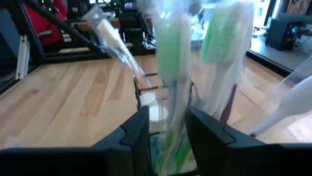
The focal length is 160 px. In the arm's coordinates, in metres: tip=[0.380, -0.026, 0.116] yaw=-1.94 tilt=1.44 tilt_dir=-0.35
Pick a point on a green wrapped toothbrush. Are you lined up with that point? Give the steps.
Green wrapped toothbrush: at (171, 58)
Going straight down, the gripper lands at: (170, 113)
Gap right in the picture ≈ 0.002 m
Gap up in the picture ≈ -0.003 m
Picture right, in the arm's axes = (cos(yaw), sin(yaw)) = (cos(-1.94), sin(-1.94)) = (-0.361, -0.933)
Picture up, in the arm's axes = (-sin(yaw), cos(yaw)) = (0.933, -0.361)
Move = gap right × picture right + gap up × picture up = 0.002 × (-0.361, -0.933) + (-0.003) × (0.933, -0.361) = (-0.004, -0.001) m
Target = tip + move = (0.380, -0.026) + (-0.004, -0.001) = (0.376, -0.027) m
Distance to move = √((-0.004)² + (-0.001)²) = 0.004 m
Lined up (within 0.02 m)? 0.004 < 0.02, so yes
